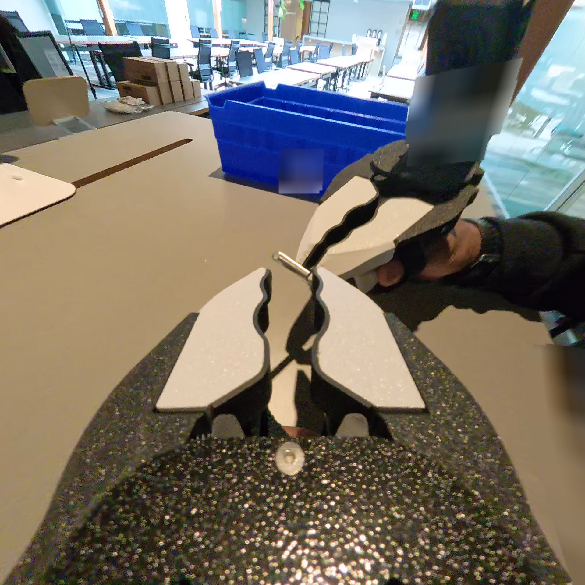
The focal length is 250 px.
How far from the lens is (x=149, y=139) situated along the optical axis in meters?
0.48

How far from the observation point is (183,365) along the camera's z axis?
0.243ft

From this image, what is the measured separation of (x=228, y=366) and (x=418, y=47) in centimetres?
746.4

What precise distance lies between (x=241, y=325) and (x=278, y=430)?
0.340ft

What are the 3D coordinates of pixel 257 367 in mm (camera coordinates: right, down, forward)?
(-10, 22, 74)

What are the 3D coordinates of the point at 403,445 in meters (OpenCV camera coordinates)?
(0.025, 0.035, 0.056)

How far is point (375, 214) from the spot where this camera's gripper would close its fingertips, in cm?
7.1

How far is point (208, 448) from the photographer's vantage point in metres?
0.05

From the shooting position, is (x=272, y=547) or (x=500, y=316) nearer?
(x=272, y=547)

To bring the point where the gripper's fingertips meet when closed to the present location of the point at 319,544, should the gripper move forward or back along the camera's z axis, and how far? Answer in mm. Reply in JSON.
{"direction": "back", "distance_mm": 104}

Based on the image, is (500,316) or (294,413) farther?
(500,316)

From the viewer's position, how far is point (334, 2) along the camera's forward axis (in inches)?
195.96

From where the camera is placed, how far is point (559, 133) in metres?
2.73

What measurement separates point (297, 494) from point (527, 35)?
5.962ft

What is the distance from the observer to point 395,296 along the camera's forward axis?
25.7 cm

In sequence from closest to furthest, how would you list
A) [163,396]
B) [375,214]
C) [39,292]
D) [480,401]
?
[163,396], [375,214], [480,401], [39,292]

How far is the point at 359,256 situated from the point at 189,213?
25.8 centimetres

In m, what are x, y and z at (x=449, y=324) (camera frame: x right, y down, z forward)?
(0.152, 0.031, 0.238)

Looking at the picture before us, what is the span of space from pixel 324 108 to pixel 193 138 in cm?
27.3

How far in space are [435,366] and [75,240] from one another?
0.34 meters

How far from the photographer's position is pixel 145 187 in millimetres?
353

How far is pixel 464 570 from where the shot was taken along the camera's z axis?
3.8cm

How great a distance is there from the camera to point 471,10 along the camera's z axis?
118 mm

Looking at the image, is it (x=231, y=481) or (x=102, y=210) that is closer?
(x=231, y=481)

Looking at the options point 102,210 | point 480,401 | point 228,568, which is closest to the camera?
point 228,568

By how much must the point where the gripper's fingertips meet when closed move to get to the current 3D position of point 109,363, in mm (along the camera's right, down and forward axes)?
(-132, 61, 33)

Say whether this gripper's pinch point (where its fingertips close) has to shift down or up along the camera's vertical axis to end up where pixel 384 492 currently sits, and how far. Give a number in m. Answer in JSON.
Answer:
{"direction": "down", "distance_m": 0.047}
